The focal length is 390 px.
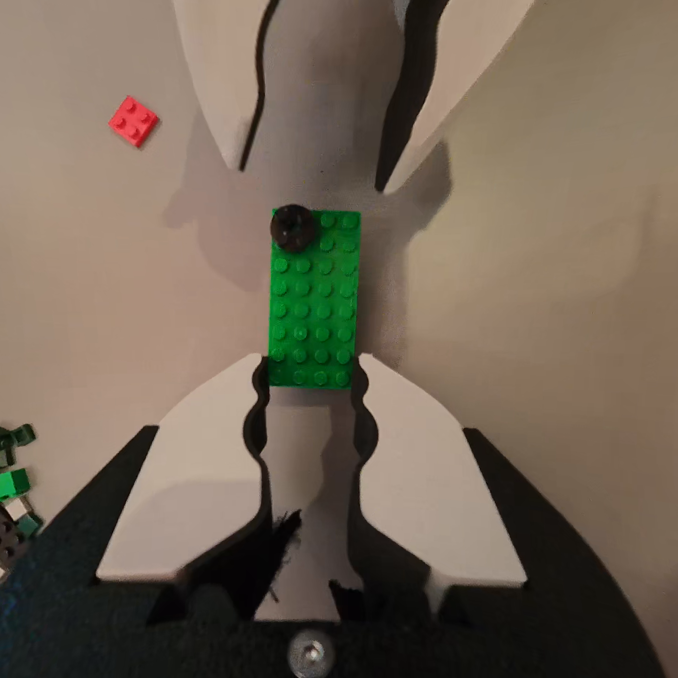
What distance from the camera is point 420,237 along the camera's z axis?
17.1 cm

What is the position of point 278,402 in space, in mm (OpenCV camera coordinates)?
(-27, 29, 162)

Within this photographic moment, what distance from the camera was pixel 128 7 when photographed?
7.28 inches

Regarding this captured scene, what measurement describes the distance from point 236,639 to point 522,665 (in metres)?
0.037

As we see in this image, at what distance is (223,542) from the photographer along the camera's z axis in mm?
61

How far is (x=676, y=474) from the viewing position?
157 millimetres

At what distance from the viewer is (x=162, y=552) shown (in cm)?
5.9

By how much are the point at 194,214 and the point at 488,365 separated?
0.141m

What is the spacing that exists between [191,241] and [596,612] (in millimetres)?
176

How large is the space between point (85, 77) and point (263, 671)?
23.5 centimetres

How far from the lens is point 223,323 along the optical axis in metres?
0.166

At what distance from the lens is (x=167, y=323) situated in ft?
0.546

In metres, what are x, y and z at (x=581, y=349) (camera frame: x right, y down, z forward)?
(0.095, 0.007, 0.164)

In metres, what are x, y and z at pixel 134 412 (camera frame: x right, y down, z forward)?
(-0.092, 0.034, 0.161)

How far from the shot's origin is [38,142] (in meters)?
0.177

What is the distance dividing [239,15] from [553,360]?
0.498ft

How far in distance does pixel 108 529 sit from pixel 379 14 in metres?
0.215

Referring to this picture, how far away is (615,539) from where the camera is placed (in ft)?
0.504
